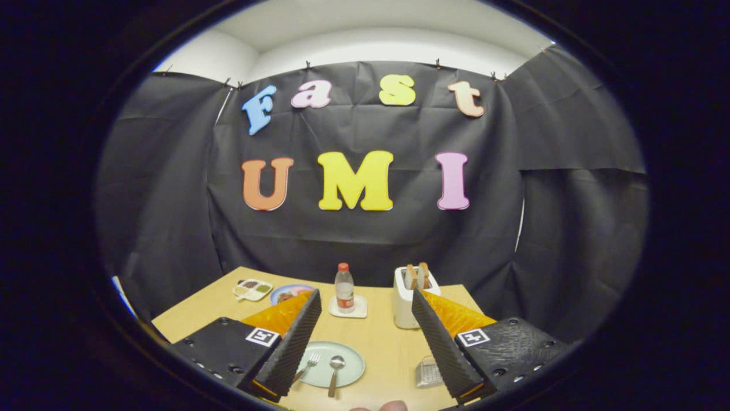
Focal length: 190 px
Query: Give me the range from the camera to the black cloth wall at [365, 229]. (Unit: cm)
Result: 87.7 cm
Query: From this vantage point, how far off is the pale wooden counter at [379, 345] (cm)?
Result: 38.4 cm
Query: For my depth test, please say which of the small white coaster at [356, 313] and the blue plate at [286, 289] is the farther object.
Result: The blue plate
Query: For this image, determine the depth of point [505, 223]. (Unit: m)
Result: 0.778 m
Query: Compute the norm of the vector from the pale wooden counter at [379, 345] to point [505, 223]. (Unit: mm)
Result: 881 mm
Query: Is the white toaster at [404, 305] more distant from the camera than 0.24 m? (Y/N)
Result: Y
